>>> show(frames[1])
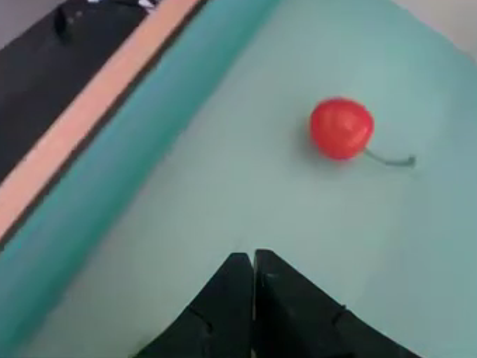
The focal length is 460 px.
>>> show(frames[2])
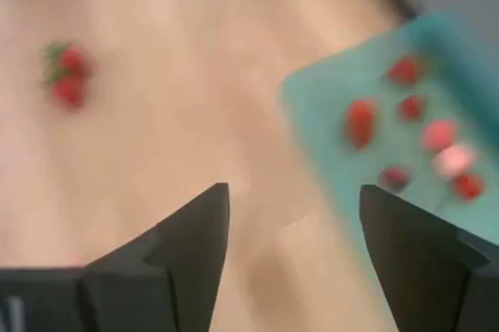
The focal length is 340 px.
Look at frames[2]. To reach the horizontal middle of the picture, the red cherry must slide left.
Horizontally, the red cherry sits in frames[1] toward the right.
